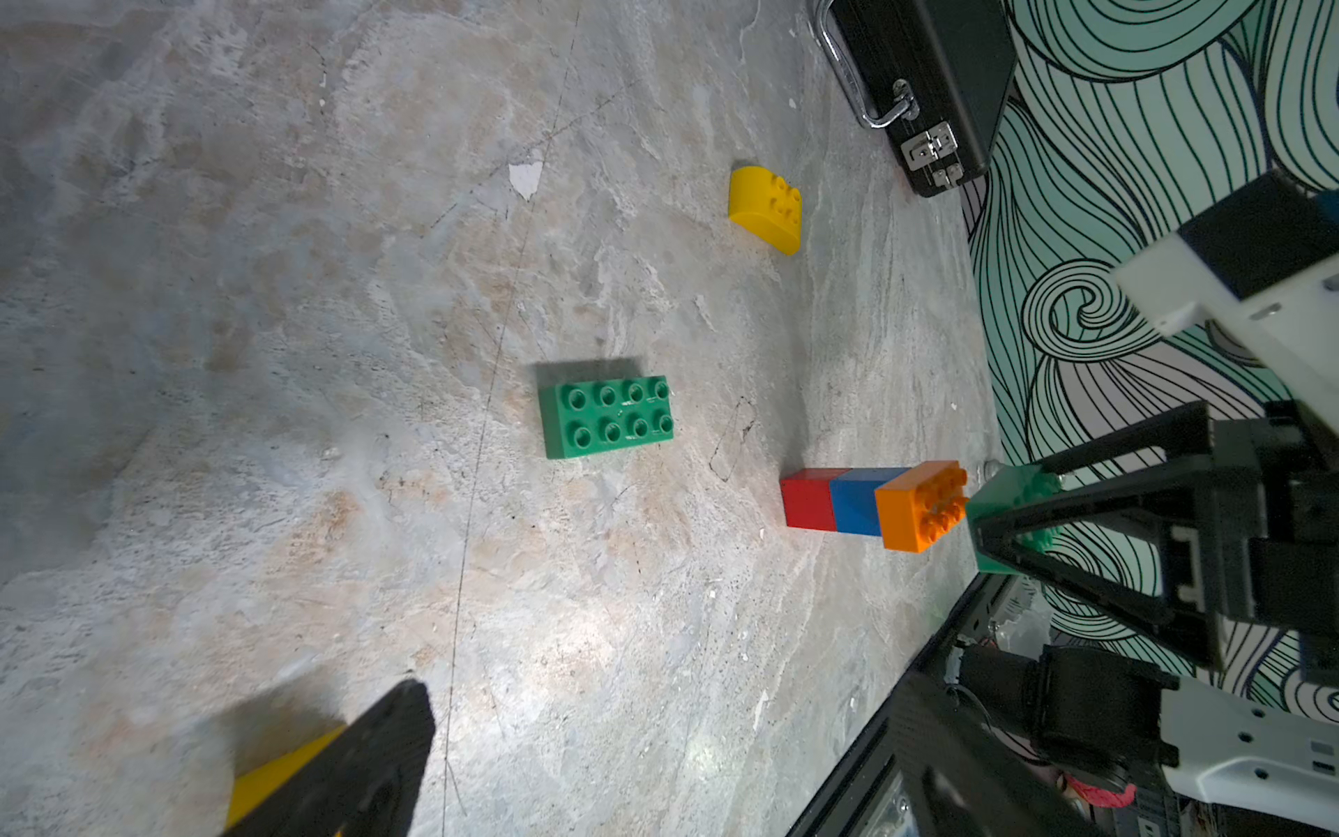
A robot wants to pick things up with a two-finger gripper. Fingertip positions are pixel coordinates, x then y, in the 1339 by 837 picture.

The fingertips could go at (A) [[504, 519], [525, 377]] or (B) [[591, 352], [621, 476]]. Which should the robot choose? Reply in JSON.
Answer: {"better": "B", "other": "slips"}

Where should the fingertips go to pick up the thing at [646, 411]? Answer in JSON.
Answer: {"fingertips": [[597, 361], [612, 472]]}

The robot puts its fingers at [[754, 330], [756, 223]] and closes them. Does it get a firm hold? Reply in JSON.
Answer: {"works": false, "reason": "finger_hits_object"}

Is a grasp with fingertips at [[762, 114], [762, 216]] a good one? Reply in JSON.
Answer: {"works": false, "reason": "finger_hits_object"}

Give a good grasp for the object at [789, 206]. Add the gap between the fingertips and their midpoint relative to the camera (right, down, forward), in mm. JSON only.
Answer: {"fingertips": [[761, 262], [764, 160]], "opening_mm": 71, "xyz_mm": [71, -140, 326]}

